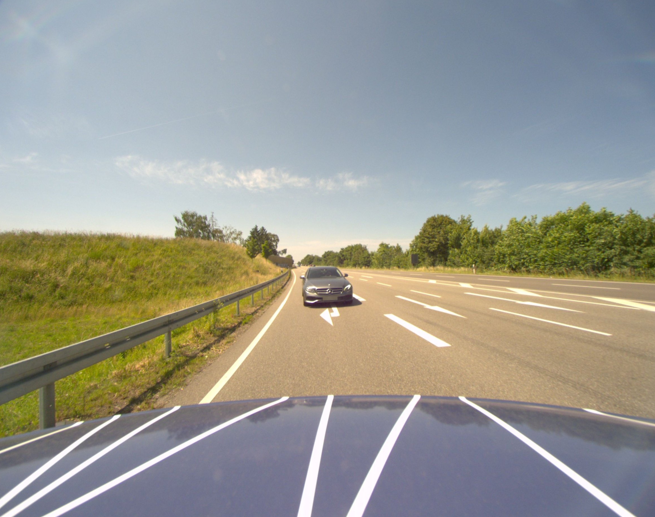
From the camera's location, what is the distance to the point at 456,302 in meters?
10.1

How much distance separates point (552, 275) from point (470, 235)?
13756 millimetres

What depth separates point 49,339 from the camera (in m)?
12.9

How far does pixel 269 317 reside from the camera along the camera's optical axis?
27.5 feet

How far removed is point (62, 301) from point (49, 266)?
4858mm

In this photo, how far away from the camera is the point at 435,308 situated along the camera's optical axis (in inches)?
350

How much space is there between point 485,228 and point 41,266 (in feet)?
146

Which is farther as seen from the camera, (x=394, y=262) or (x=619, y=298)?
(x=394, y=262)

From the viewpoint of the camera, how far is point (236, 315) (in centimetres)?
833

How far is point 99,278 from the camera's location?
22.2m

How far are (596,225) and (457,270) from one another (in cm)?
1429

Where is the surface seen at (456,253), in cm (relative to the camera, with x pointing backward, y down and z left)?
(-3600, -63, -1826)

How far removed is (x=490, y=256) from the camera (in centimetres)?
2886

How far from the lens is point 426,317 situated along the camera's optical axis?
7.48 m

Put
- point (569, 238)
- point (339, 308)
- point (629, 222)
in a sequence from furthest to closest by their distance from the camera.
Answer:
1. point (569, 238)
2. point (629, 222)
3. point (339, 308)

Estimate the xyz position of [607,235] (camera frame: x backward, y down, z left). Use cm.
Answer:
(-1836, -164, -2042)

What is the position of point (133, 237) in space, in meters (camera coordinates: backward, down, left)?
(-29.37, -2.34, 21.94)

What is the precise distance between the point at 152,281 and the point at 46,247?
9.36 m

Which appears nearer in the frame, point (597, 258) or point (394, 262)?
point (597, 258)

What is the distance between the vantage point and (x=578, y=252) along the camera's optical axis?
19.8m

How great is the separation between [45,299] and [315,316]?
22967 mm

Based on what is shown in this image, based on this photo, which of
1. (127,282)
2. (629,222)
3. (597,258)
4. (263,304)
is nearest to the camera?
(263,304)

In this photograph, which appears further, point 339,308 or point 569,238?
point 569,238
